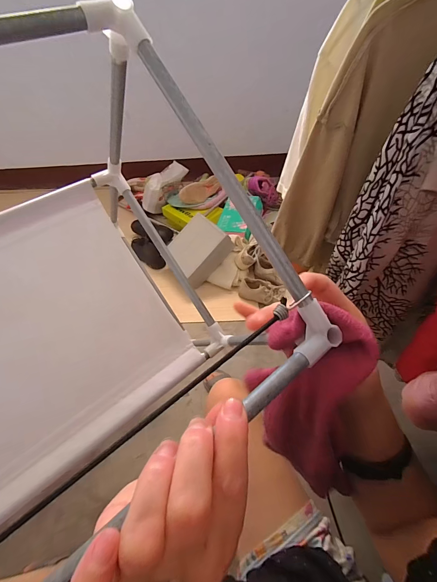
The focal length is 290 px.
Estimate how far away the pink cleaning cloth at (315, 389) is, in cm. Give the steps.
Edges: (326, 302), (315, 492)
Physical span ≈ 17.3 cm
Span in the image = sqrt((326 - 315)^2 + (492 - 302)^2) = 190 px
Depth = focal length * physical span / span in the image = 290 * 17.3 / 190 = 26.4 cm
